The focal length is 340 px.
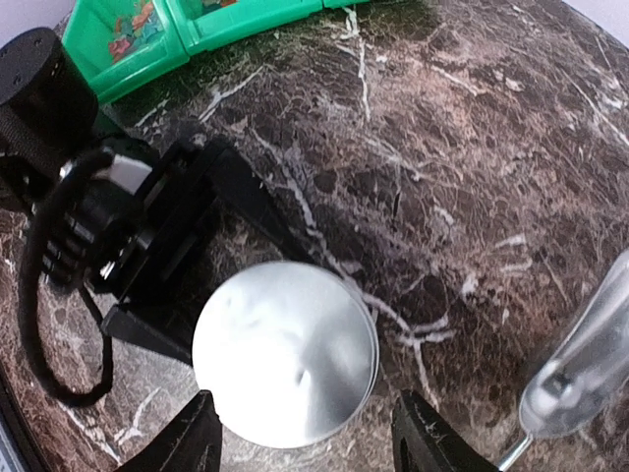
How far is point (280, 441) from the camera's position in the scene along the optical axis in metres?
0.124

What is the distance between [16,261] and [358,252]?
14.07 inches

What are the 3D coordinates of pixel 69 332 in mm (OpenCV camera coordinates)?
(-207, 84, 238)

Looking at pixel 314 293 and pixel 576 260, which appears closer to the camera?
pixel 314 293

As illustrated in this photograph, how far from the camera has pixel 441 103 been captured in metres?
0.221

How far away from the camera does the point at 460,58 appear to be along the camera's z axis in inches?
9.00

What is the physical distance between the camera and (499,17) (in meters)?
0.232

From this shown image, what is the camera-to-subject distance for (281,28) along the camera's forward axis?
0.272 metres

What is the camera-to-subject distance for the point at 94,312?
23.1 cm

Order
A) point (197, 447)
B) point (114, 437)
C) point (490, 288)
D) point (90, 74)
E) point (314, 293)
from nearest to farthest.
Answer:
1. point (197, 447)
2. point (314, 293)
3. point (490, 288)
4. point (114, 437)
5. point (90, 74)

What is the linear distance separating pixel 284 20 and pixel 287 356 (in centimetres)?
27.1

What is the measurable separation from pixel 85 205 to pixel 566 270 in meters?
0.256

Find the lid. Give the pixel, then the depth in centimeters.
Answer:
(285, 354), 13.2 centimeters

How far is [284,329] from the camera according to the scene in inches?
5.32

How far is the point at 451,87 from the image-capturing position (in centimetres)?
22.3

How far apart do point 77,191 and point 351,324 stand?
0.110 m

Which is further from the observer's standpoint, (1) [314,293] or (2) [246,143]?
(2) [246,143]

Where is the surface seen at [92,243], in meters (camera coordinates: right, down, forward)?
(-0.068, 0.002, 0.094)
